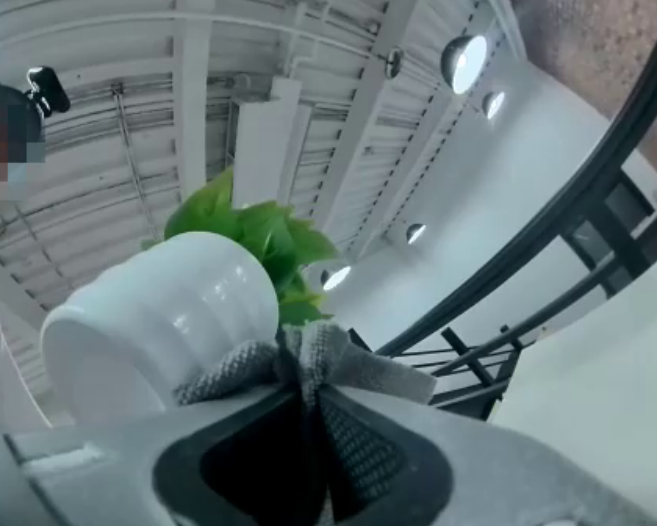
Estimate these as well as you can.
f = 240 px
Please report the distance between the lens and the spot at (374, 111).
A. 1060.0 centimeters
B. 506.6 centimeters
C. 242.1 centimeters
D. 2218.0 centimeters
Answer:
C.
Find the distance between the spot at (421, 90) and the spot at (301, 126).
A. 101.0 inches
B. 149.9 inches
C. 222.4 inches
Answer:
A.
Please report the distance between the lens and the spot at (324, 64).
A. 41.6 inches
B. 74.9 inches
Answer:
B.
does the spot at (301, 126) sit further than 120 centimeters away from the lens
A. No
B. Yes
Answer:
B.
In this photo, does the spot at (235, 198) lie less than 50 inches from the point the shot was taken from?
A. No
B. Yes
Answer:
A.
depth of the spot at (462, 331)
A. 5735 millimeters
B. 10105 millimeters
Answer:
A.
